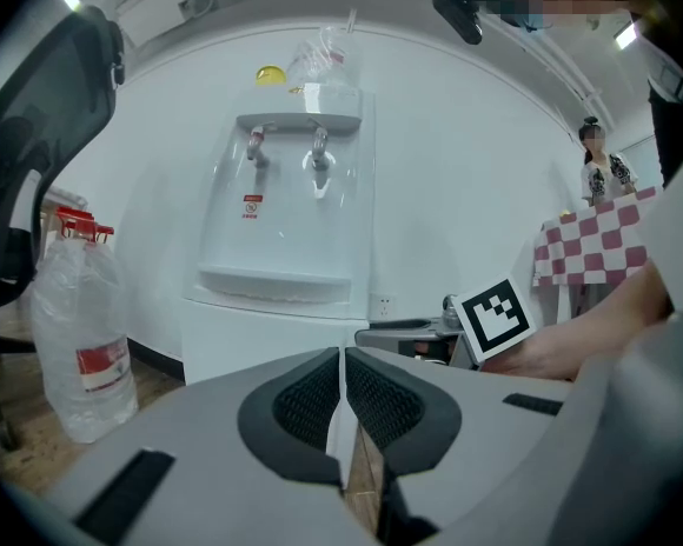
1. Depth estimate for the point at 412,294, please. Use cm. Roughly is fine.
54 cm
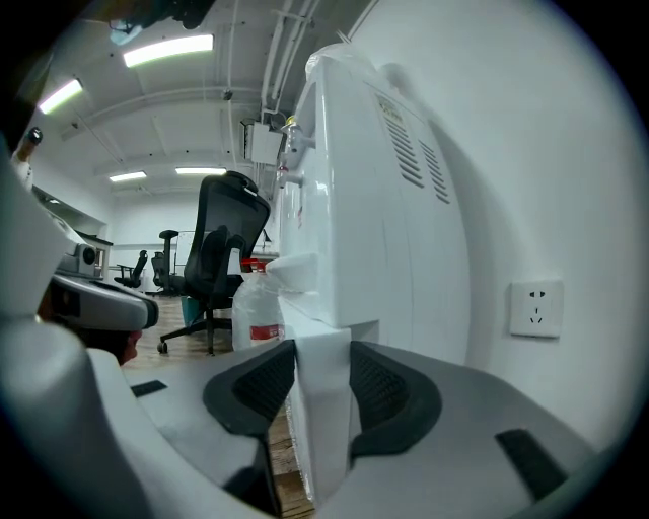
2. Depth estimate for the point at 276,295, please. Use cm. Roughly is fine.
59 cm
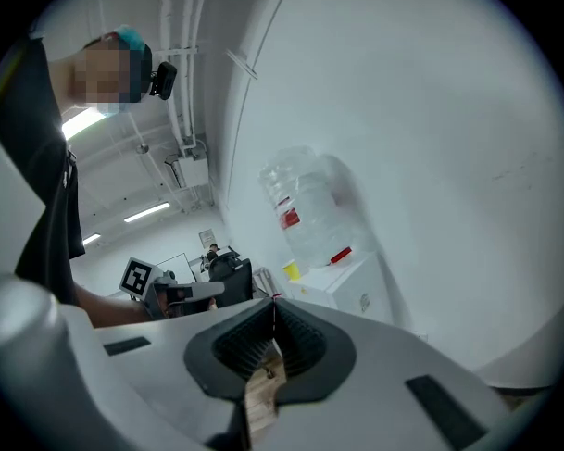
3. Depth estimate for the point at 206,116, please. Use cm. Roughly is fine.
168 cm
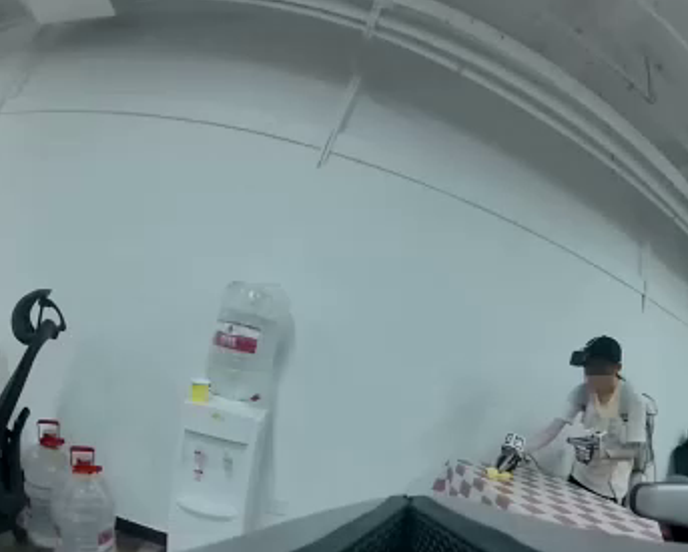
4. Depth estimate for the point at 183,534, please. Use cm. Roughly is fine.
86 cm
